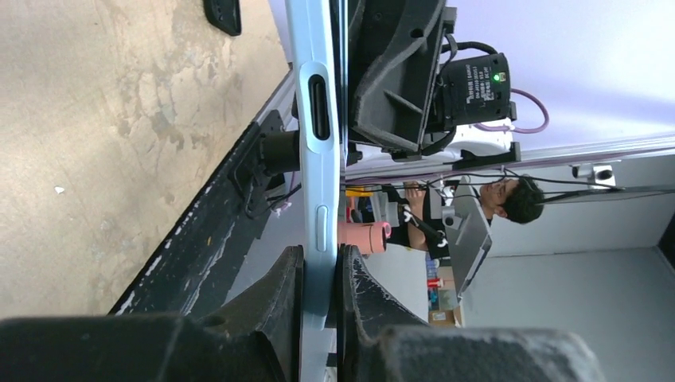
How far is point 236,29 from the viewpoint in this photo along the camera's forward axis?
0.49 meters

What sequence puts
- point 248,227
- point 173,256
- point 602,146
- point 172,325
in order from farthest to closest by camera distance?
point 602,146
point 248,227
point 173,256
point 172,325

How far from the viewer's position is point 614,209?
2.87 metres

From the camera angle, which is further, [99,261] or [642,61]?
[642,61]

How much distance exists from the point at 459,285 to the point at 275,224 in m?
0.48

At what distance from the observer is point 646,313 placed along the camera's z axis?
2765 mm

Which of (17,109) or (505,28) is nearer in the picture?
(17,109)

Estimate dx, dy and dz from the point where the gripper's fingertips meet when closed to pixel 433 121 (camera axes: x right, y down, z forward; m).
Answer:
(0.090, -0.091, 0.163)

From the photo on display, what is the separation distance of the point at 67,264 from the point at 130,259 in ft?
0.18

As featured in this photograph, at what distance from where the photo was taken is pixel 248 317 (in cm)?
7.2

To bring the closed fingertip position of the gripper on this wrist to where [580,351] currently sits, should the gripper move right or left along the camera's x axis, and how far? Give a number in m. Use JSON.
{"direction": "right", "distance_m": 0.031}

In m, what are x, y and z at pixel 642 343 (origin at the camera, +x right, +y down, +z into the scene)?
(2.332, 1.157, 2.632)

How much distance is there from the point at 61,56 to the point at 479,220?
797mm

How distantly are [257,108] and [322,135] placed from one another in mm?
479

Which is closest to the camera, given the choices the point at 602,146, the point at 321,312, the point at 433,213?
the point at 321,312

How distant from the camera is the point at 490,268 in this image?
3.30m

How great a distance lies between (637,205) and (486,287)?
55.23 inches

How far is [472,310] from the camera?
3.05 meters

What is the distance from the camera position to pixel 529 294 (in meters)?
3.06

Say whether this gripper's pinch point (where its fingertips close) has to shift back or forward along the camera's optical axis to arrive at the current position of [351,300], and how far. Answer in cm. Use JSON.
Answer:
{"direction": "back", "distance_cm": 6.3}

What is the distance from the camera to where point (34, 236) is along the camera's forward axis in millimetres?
225

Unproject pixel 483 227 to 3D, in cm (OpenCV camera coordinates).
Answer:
(32.1, 7.5, 77.6)

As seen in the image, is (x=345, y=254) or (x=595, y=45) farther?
(x=595, y=45)

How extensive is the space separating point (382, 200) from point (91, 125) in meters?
1.32

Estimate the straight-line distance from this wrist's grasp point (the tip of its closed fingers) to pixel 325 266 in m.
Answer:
0.03

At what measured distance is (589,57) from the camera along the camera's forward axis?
0.63m

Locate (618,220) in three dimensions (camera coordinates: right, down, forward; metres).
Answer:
(2.393, 0.230, 2.937)
